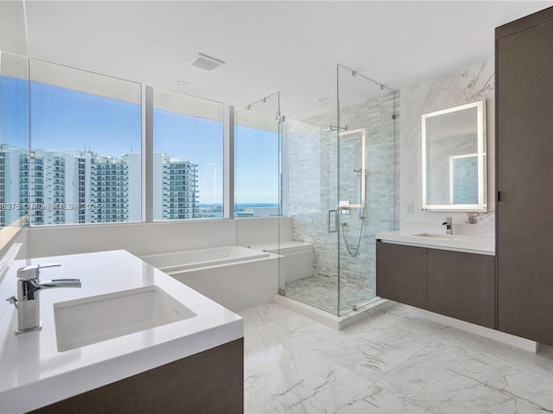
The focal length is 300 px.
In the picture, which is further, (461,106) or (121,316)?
(461,106)

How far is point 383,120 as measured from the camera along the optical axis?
349 centimetres

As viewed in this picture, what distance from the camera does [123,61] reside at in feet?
9.40

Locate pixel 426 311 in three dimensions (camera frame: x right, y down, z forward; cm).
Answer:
(149, 103, 293)

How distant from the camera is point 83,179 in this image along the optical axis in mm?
3300

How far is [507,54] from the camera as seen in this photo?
214cm

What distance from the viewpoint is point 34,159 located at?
9.78 feet

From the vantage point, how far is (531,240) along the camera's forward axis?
204 centimetres

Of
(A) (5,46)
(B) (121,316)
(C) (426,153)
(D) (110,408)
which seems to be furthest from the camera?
(C) (426,153)

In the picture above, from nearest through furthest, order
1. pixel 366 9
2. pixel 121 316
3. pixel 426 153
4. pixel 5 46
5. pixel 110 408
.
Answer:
pixel 110 408
pixel 5 46
pixel 121 316
pixel 366 9
pixel 426 153

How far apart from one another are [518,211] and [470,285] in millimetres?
683

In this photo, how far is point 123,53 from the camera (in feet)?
8.91

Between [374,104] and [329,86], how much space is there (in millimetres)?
578

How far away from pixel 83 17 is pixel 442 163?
3.33 meters

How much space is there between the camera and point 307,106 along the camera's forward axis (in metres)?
3.85

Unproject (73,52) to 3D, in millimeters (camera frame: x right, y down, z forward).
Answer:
(-1758, -1340, 2691)

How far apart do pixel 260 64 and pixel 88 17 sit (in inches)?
53.9

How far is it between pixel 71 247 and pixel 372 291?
10.5ft

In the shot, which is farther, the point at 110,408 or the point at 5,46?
the point at 5,46

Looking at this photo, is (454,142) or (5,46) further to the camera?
(454,142)

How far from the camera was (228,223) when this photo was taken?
13.9 ft

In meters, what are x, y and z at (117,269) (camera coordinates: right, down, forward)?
(-0.82, 0.32, 1.59)

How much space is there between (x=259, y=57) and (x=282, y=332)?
8.19ft
